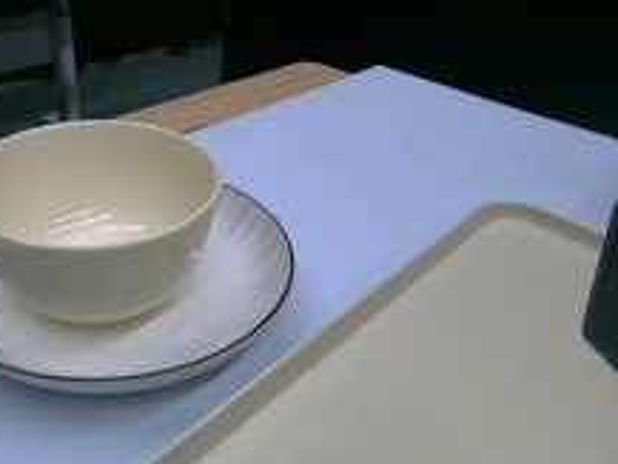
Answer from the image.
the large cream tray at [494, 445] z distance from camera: 0.273 m
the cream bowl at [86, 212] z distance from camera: 0.339 m
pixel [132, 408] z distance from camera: 0.261 m
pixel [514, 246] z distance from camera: 0.416 m
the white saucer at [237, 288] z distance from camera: 0.325 m
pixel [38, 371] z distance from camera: 0.253 m
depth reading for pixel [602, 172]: 0.537 m
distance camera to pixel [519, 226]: 0.436 m
